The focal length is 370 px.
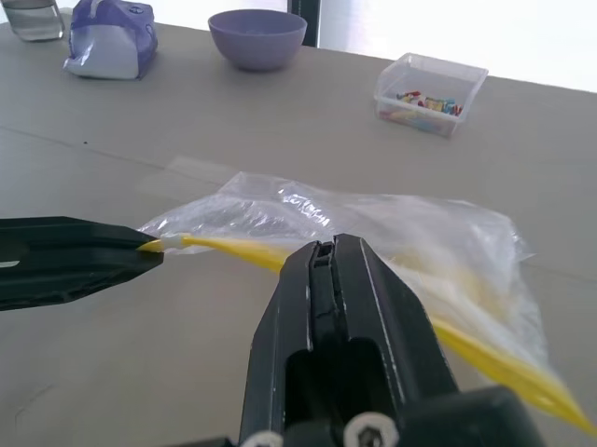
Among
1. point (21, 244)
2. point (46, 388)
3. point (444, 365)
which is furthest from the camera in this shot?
point (46, 388)

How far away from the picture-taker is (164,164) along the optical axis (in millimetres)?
334

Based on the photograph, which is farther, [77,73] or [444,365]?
[77,73]

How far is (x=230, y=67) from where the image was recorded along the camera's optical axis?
0.527 m

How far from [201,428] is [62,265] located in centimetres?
9.1

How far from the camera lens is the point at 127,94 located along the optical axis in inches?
17.60

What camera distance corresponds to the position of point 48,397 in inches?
6.73

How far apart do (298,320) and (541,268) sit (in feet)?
0.796

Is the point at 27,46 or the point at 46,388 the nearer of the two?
the point at 46,388

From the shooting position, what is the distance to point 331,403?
0.062 metres

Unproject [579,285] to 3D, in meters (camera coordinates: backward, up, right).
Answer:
(-0.236, -0.041, 0.185)

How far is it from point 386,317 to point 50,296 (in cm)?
11.8

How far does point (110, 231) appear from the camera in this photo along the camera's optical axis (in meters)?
0.145

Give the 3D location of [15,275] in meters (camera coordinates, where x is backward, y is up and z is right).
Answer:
(-0.124, -0.018, -0.094)

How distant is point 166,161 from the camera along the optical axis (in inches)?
13.26

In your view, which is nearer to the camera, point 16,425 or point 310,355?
point 310,355

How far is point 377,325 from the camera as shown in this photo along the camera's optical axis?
6.1 cm

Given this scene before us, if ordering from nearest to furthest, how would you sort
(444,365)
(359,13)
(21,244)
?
(444,365) → (21,244) → (359,13)

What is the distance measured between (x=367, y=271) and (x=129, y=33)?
507 millimetres

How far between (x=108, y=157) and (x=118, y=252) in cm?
23.4

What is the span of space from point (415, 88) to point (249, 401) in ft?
1.581

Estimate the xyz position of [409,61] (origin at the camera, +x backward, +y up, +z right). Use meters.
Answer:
(-0.500, 0.220, 0.157)

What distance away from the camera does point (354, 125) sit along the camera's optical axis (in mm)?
398
